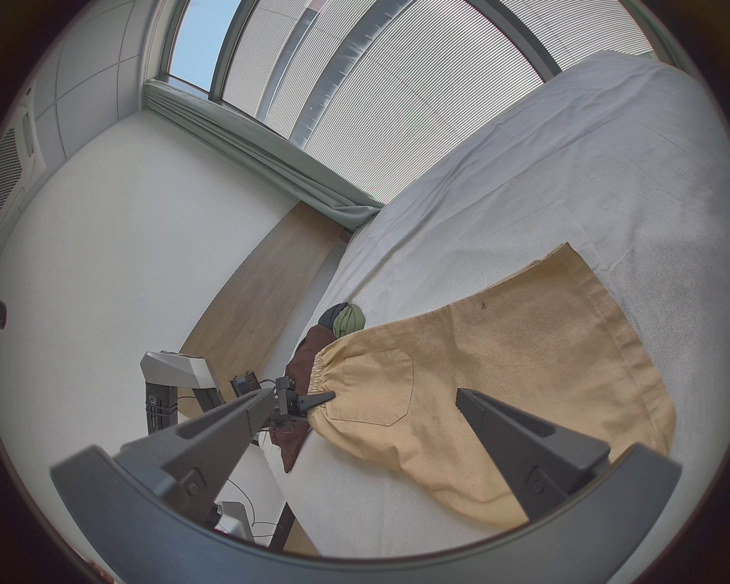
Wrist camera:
(1) From where the camera stands, is pixel <450, 248> or pixel <332, 332> closer? Tell me briefly.
Solution: pixel <450, 248>
(2) From where the camera stands, is pixel <440, 423> or pixel <293, 272> closer? Tell me briefly.
Solution: pixel <440, 423>
(3) From where the camera stands, is pixel <183, 290> or pixel <442, 149> closer? Tell me briefly.
Solution: pixel <183, 290>
(4) So how far away from us is pixel <516, 159> in this picture? Give it in mm. No need to be exact. Tell me briefly.
Solution: Depth: 345 millimetres.
(5) Measure pixel <450, 248> to pixel <293, 272>, straight line. Give it in mm. No need to be exact. Tell me briefly.
Solution: Around 949 millimetres, point to point.
(6) Give the 3D distance separating pixel <442, 149> and pixel <440, 423>. Give it in mm. No need to be exact. Tell me briefly.
Solution: Approximately 1239 millimetres.
(7) what is distance between pixel <516, 159> and pixel <183, 290>
Give it in mm. No need to be exact. Tell me briefly.
Solution: ~1394 millimetres
